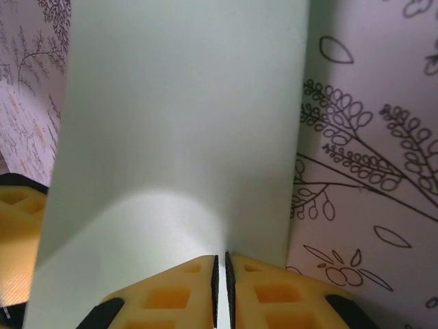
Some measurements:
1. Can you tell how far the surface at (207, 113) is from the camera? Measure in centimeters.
7.3 cm.
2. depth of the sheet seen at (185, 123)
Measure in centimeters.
8.1 cm.
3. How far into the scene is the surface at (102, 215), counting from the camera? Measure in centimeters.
12.6 cm.
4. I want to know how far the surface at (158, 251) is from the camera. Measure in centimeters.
11.6 cm.
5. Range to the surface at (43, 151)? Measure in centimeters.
23.8 cm.
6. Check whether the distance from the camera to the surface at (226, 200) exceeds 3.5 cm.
Yes.
